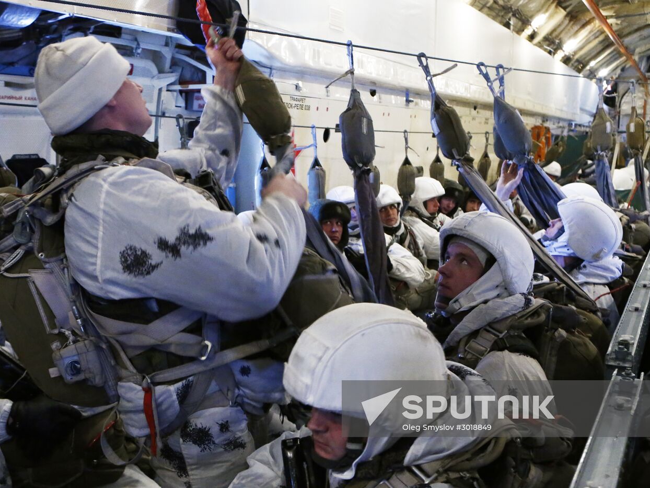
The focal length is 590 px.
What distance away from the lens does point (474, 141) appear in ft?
26.1

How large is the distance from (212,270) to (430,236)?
3.90m

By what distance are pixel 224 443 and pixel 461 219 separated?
1209mm

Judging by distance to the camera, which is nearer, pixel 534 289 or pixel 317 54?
pixel 534 289

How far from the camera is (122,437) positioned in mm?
1660

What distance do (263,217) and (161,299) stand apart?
0.97ft

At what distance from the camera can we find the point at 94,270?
47.7 inches

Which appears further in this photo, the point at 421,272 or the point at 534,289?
the point at 421,272

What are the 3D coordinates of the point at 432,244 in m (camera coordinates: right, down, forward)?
(0.89, 0.00, 4.85)

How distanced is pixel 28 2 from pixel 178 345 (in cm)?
213

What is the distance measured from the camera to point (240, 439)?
1.43m

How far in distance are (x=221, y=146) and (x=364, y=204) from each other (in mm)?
654

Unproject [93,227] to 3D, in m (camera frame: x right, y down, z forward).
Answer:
(-0.48, -0.03, 1.20)

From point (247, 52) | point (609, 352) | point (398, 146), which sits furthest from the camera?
point (398, 146)

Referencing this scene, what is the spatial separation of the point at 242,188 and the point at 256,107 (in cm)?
272

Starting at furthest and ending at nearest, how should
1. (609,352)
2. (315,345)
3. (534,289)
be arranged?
(534,289), (609,352), (315,345)

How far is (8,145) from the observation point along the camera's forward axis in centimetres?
345

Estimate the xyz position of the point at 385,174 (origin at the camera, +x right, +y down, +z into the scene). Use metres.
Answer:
(0.59, -0.68, 5.73)

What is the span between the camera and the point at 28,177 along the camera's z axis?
3.50 meters

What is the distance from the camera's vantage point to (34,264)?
1330 millimetres

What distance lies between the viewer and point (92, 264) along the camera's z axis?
121 centimetres

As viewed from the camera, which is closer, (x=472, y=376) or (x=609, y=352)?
(x=472, y=376)

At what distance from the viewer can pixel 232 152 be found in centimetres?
188
